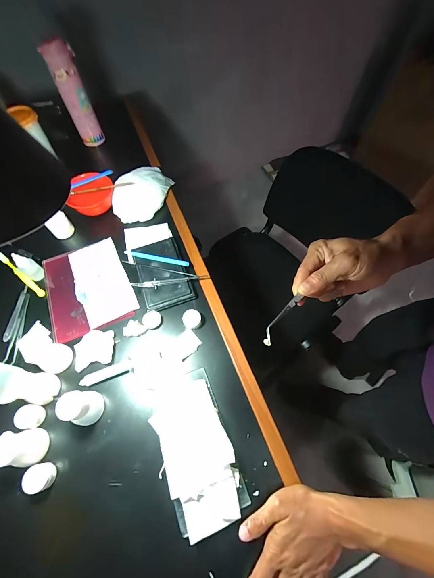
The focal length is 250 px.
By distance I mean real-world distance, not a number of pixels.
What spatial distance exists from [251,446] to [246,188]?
70.50 inches

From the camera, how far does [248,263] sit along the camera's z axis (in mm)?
1150

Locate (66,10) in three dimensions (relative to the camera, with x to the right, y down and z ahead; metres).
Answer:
(-0.523, -0.967, 0.884)

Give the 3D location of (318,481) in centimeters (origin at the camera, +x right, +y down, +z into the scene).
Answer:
(38.5, 73.1, 96.6)

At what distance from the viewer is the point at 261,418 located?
0.409 m

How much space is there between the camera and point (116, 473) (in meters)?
0.378

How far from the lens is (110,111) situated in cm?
76.8

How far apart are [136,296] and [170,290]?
2.77 inches

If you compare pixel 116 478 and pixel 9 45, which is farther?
pixel 9 45

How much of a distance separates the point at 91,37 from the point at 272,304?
1310mm

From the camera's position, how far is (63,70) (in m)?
0.587

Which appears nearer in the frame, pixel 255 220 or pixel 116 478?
pixel 116 478

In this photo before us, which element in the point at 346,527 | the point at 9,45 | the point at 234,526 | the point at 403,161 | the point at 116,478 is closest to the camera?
the point at 346,527

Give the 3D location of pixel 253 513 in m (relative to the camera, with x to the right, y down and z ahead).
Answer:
(0.049, 0.303, 0.343)

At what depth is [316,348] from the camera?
3.984 ft

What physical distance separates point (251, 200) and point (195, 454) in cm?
176.9

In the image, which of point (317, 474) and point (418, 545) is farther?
point (317, 474)

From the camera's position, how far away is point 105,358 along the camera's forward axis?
0.448 meters

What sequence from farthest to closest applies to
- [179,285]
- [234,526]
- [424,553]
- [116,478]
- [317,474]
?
[317,474], [179,285], [116,478], [234,526], [424,553]

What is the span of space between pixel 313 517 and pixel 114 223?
0.642 m

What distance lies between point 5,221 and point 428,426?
952 millimetres

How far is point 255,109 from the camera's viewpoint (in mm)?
1391

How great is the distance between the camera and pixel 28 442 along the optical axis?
0.370m
